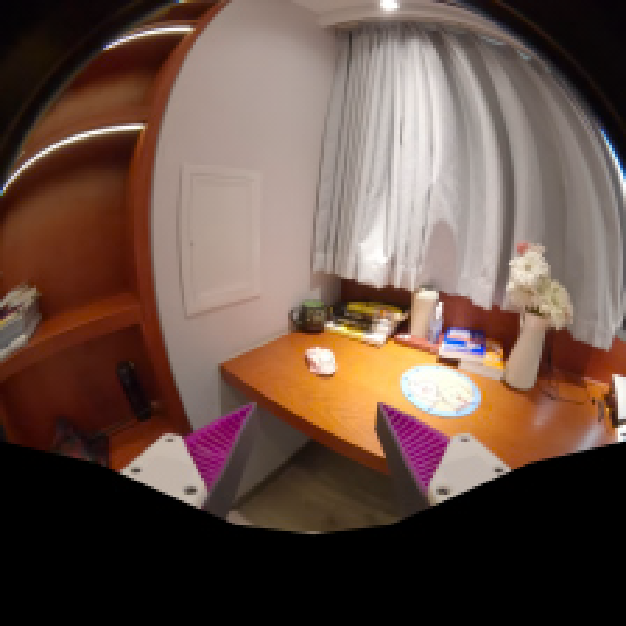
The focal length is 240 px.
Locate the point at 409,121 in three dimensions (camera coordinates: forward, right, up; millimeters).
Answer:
(530, 295, 587)

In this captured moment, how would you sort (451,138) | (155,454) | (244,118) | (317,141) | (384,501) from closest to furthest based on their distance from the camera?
1. (155,454)
2. (244,118)
3. (451,138)
4. (317,141)
5. (384,501)

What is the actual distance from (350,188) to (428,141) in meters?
0.316

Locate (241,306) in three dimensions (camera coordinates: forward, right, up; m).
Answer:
(0.653, -0.197, 0.017)

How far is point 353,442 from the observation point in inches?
15.28

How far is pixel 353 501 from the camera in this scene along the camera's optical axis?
85.5cm

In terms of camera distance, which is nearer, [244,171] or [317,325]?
[244,171]

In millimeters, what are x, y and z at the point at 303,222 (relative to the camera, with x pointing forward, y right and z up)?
(769, -34, 297)

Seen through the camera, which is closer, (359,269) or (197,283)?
(197,283)

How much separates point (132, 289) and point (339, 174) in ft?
2.412

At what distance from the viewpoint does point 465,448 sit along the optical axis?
0.080 m

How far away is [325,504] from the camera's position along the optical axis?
84.7cm

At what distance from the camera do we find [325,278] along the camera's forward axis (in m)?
0.943

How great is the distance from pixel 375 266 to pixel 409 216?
0.184 metres

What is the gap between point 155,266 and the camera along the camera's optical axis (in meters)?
0.431

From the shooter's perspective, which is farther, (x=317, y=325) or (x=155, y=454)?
(x=317, y=325)

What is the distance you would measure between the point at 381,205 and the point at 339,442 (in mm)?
647

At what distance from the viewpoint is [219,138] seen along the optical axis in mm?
446

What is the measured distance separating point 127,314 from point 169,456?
45.6 centimetres

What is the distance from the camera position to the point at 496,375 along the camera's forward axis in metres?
0.530

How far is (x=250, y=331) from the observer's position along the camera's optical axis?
69.7cm

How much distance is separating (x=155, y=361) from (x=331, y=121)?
0.961 metres

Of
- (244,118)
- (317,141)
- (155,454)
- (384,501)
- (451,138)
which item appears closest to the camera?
(155,454)
